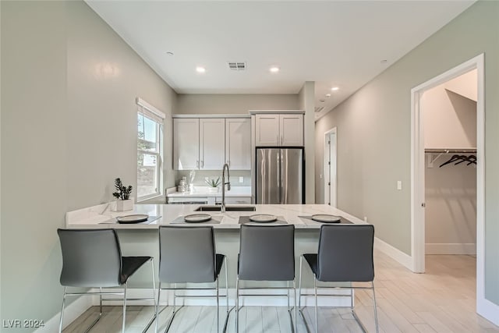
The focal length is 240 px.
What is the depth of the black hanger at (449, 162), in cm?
362.7
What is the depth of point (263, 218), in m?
2.094
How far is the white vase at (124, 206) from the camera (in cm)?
254.3
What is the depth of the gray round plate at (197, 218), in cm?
209.8
